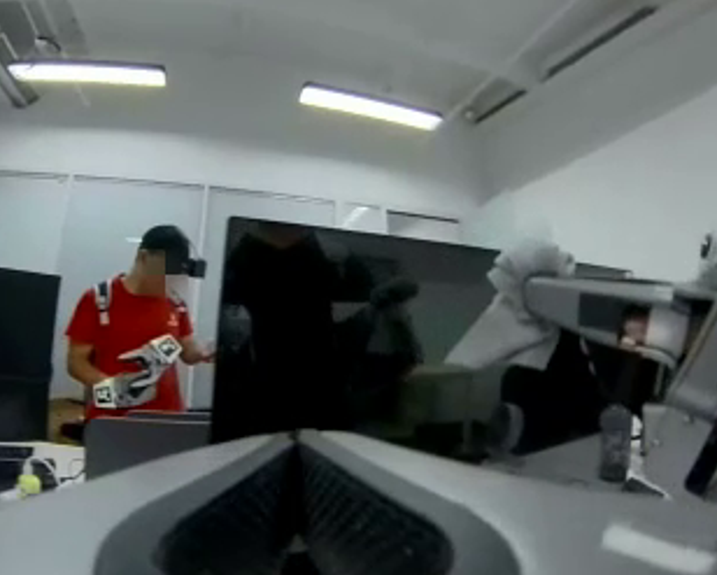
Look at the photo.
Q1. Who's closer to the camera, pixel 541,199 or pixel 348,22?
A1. pixel 348,22

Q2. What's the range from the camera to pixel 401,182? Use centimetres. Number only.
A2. 346

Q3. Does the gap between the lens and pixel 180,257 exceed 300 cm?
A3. No

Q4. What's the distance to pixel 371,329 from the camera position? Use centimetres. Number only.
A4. 33

